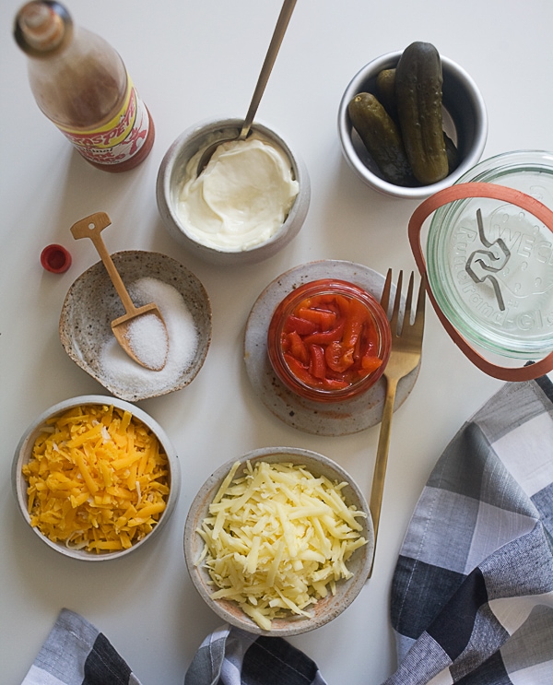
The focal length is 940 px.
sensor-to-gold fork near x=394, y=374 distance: 24.6 in
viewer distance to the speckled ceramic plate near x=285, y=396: 24.9 in
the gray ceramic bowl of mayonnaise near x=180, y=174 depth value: 24.0 in
